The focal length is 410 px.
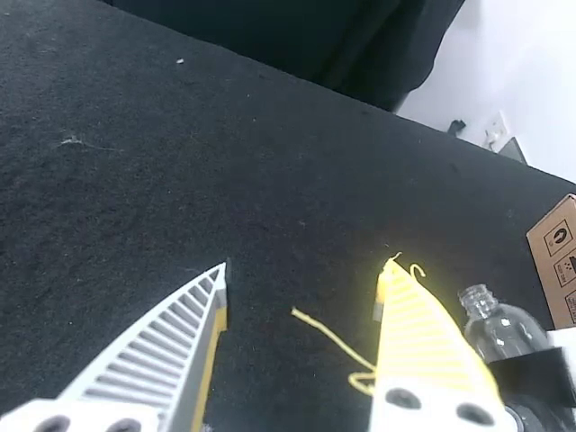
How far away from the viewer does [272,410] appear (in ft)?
0.673

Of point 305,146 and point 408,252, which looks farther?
point 305,146

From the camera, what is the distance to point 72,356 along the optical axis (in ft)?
0.656

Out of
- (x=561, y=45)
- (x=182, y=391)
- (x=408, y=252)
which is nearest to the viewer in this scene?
(x=182, y=391)

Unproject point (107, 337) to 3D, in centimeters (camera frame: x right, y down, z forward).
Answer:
(-8.7, 6.5, 21.1)

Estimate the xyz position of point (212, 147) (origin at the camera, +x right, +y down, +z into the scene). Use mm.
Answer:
(-54, -54, 348)

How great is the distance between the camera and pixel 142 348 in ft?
0.274

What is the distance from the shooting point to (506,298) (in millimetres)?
318

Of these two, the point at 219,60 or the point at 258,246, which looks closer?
the point at 258,246

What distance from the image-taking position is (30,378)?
188mm

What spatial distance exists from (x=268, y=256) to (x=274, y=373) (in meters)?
0.081

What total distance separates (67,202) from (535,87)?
5.491 ft

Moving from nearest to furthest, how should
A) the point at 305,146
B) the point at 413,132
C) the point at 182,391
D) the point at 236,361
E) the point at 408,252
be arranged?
the point at 182,391, the point at 236,361, the point at 408,252, the point at 305,146, the point at 413,132

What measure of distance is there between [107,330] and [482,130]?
1.923 meters

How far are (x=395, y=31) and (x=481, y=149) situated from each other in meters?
0.298

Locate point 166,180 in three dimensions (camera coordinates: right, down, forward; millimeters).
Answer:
(-82, -22, 305)

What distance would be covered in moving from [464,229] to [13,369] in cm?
34.1

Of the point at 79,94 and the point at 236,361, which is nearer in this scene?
the point at 236,361

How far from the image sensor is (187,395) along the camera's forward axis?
3.06 inches

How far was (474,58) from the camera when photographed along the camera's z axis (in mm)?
1798

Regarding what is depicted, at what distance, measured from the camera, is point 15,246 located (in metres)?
0.235

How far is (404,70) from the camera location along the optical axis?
0.731 metres

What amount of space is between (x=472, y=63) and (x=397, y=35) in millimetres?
1360
